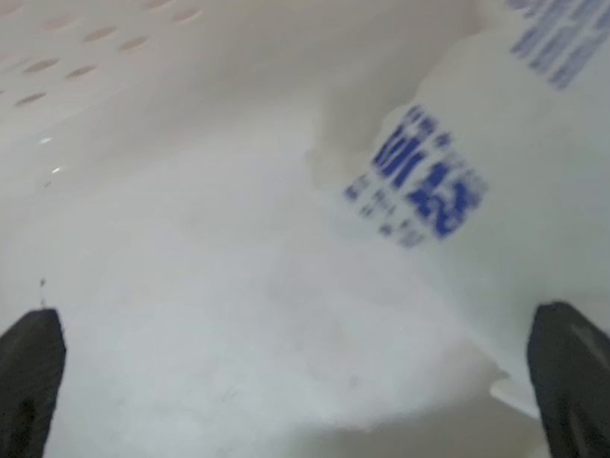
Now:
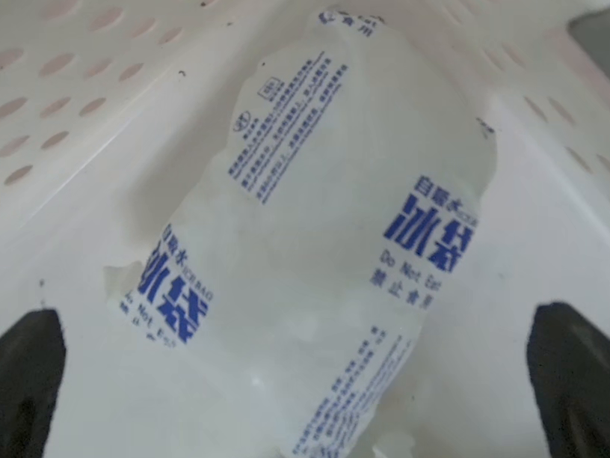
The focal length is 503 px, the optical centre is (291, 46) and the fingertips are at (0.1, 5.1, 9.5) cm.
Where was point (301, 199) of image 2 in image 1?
out of view
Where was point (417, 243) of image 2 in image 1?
out of view
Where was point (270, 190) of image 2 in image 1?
[572, 75]
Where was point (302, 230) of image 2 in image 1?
out of view
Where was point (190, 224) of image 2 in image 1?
[454, 106]
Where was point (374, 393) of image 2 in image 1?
out of view
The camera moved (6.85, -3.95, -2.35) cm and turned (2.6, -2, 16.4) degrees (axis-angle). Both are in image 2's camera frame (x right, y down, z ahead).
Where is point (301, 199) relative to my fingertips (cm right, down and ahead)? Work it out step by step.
Match in image 1: out of view, so can't triangulate
Depth by eye ≈ 11.8 cm
Right of the camera ≈ 0.2 cm
Down from the camera ≈ 3.3 cm
From the fingertips = (right, down, depth) - fingertips = (0.2, 3.3, 11.8) - (0.1, 5.1, 9.5) = (0.1, -1.8, 2.3) cm
Between the fingers? no
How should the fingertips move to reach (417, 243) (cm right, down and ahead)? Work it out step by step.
Match in image 1: out of view, so can't triangulate
Depth by eye ≈ 11.4 cm
Right of the camera ≈ 2.9 cm
Down from the camera ≈ 4.2 cm
From the fingertips = (right, down, depth) - fingertips = (2.9, 4.2, 11.4) - (0.1, 5.1, 9.5) = (2.8, -0.9, 1.9) cm
Between the fingers? no
